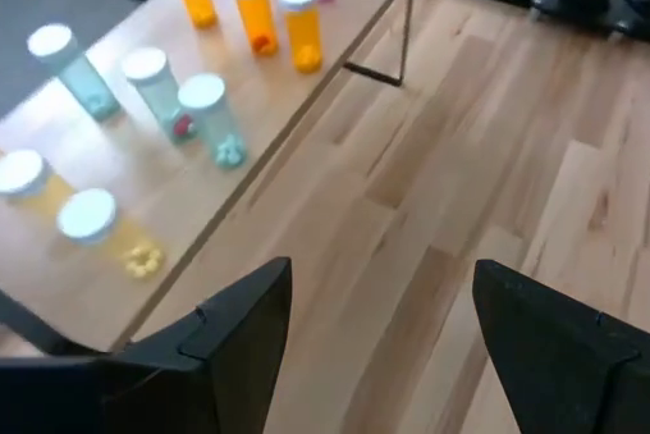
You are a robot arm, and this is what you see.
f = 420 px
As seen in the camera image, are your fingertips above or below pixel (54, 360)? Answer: Above
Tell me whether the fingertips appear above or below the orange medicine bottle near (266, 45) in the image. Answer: Below
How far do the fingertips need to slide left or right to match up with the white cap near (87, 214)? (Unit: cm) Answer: Left by 13.5 cm
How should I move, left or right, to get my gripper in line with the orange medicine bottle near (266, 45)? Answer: Left
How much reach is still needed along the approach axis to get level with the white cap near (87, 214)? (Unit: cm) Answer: 8.3 cm
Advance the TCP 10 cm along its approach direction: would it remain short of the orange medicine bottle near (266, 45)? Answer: Yep
